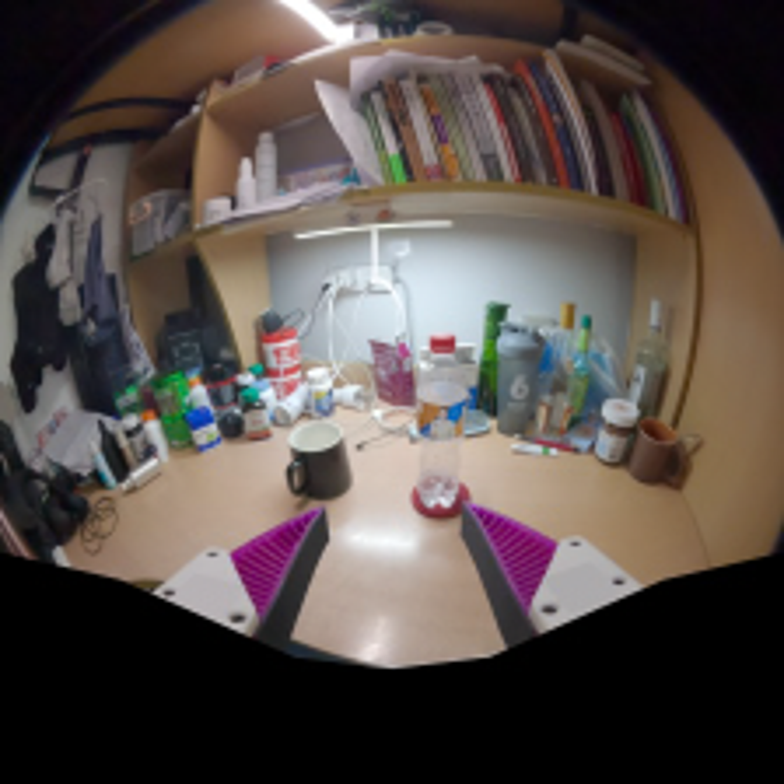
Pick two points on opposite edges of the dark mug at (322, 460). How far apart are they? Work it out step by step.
Real size ~ 8.8 cm
Edge pixels: (292, 460), (348, 460)
Apparent size = 348 - 292 = 56 px
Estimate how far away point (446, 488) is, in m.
0.41
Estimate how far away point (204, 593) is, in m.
0.06
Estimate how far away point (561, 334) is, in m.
0.51
